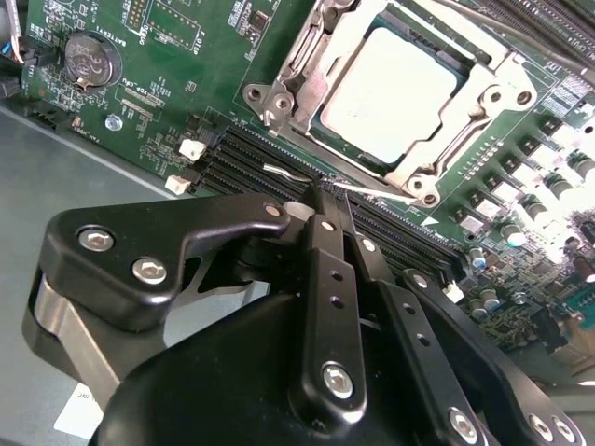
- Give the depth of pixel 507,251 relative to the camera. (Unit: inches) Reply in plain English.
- In camera coordinates, pixel 507,251 has a depth of 7.4 inches.
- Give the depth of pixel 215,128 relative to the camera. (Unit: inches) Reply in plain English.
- In camera coordinates, pixel 215,128 has a depth of 6.0 inches.
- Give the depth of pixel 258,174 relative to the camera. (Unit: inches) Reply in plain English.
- In camera coordinates, pixel 258,174 has a depth of 6.9 inches.
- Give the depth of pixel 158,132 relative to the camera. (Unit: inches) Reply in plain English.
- In camera coordinates, pixel 158,132 has a depth of 6.8 inches.
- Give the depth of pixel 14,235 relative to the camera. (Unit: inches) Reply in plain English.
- In camera coordinates, pixel 14,235 has a depth of 5.1 inches.
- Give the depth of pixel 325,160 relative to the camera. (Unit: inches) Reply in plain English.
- In camera coordinates, pixel 325,160 has a depth of 6.7 inches.
